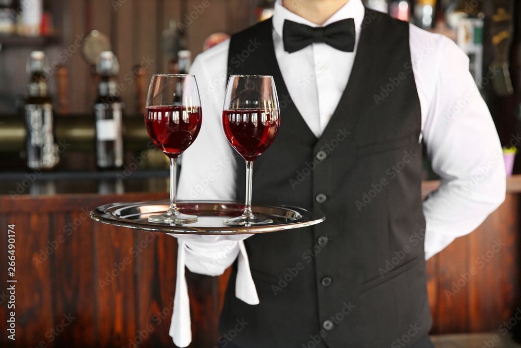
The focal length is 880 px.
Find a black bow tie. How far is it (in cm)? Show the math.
Pixel: (319, 34)
Endpoints: (282, 36), (354, 34)
Size in the image = √((354 - 282)² + (36 - 34)²) = 72 px
Actual size ≈ 11.8 cm
Depth = focal length × actual size / size in the image = 880 × 11.8 / 72 = 144.2 cm
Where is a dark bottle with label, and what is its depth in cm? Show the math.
Pixel: (108, 115)
Endpoints: (107, 51), (109, 168)
Size in the image = √((109 - 107)² + (168 - 51)²) = 117 px
Actual size ≈ 29.3 cm
Depth = focal length × actual size / size in the image = 880 × 29.3 / 117 = 220.4 cm
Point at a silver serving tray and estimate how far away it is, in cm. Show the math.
Pixel: (205, 217)
Endpoints: (90, 215), (323, 219)
Size in the image = √((323 - 90)² + (219 - 215)²) = 233 px
Actual size ≈ 32.9 cm
Depth = focal length × actual size / size in the image = 880 × 32.9 / 233 = 124.3 cm
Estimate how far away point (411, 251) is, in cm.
144.8
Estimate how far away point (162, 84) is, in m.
1.236
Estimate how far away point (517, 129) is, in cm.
234.1
